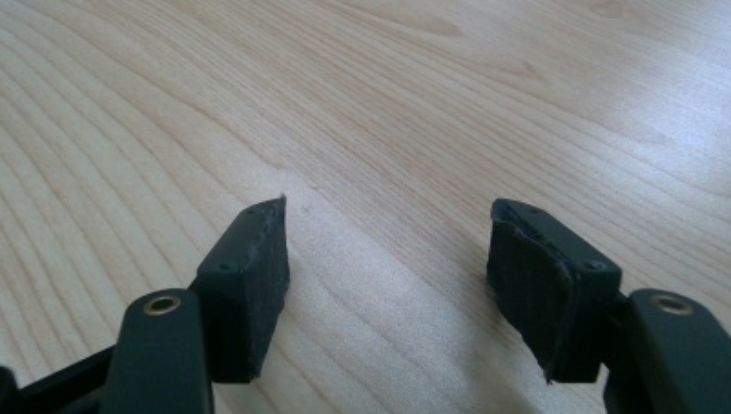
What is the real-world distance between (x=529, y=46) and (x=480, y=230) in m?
0.089

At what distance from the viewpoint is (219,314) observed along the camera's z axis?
6.5 centimetres

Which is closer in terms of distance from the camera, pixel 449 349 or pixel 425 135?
pixel 449 349

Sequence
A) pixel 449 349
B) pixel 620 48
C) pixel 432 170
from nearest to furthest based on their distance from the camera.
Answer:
pixel 449 349
pixel 432 170
pixel 620 48

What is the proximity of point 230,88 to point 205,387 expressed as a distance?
0.120 m

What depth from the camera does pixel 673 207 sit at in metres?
0.121

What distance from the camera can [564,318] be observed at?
0.219ft

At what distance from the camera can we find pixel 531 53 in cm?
15.7

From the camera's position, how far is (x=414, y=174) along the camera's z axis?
0.413ft

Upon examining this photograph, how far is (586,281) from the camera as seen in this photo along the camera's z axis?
0.208 feet

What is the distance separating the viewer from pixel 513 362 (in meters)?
0.098

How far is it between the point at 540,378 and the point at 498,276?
0.027m

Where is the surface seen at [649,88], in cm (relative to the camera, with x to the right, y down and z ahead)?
(10.5, -4.4, 14.7)

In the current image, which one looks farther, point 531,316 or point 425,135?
point 425,135

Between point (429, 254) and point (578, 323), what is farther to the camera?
point (429, 254)

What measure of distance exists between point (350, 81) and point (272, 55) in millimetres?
34

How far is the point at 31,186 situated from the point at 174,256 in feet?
0.183

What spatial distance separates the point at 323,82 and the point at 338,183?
45mm

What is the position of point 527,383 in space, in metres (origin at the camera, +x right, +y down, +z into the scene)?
(0.039, 0.042, 0.095)

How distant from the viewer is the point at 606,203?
0.121 m

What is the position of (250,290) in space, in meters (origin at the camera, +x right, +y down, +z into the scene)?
(-0.019, 0.014, 0.066)

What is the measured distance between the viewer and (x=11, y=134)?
132mm

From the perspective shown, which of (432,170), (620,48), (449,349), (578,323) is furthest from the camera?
(620,48)
